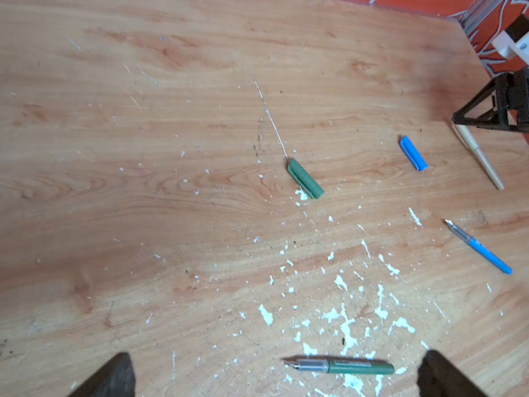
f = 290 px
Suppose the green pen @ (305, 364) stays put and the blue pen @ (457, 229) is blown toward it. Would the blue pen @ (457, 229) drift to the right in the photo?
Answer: no
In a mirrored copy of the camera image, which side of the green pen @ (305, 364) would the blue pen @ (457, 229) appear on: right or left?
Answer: left
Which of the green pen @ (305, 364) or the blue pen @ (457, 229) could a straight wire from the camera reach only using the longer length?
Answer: the blue pen
